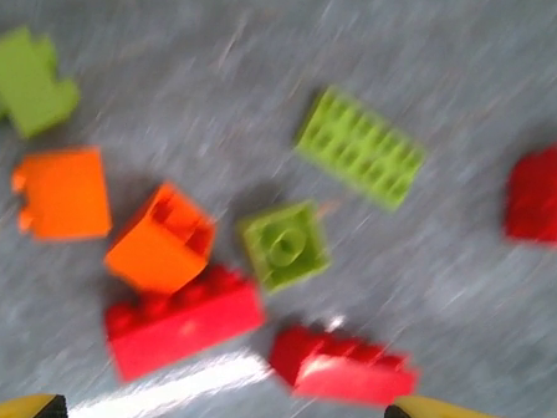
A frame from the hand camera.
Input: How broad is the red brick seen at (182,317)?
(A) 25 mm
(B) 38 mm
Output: (A) 25 mm
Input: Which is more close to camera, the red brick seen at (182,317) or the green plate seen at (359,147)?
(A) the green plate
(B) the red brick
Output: (B) the red brick
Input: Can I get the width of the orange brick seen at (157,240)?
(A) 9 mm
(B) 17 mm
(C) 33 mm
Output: (C) 33 mm
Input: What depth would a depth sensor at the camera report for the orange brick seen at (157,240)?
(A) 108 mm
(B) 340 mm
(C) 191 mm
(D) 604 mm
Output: (C) 191 mm
